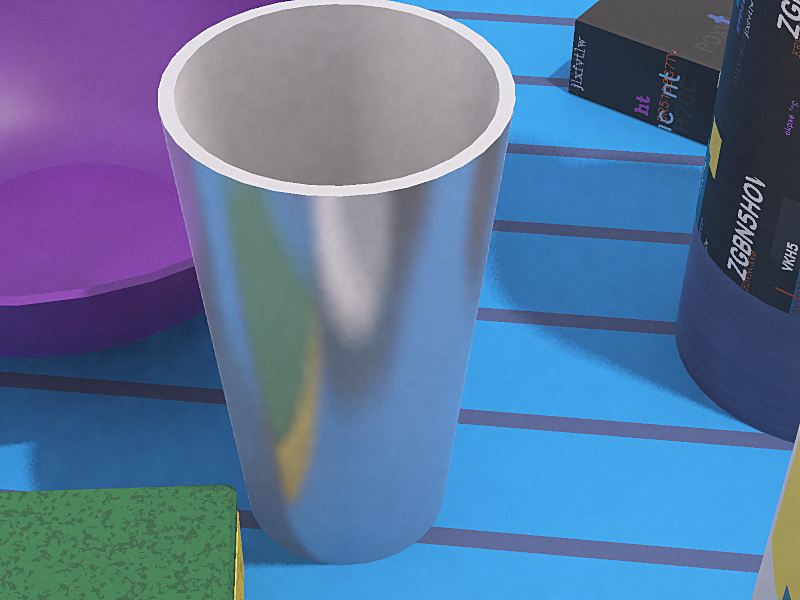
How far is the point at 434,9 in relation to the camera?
1.716 ft

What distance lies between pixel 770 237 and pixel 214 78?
13.2cm

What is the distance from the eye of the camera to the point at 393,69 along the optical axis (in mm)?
308

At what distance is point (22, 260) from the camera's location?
41.1cm

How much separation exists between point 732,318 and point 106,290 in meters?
0.15

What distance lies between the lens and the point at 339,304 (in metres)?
0.27

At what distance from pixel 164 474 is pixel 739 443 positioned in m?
0.14

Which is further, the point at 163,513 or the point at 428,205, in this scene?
the point at 163,513

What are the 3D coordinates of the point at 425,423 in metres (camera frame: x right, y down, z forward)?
(0.005, 0.026, 0.309)

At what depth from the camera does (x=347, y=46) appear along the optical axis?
1.006 feet

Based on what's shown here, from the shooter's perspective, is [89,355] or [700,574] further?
[89,355]

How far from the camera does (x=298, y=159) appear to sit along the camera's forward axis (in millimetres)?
321

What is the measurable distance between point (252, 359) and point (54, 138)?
0.613ft

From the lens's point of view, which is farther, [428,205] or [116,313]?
[116,313]

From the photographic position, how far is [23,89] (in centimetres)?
45.1

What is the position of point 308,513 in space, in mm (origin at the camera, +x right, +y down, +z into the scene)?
(-20, 47, 324)

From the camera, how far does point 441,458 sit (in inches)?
12.88
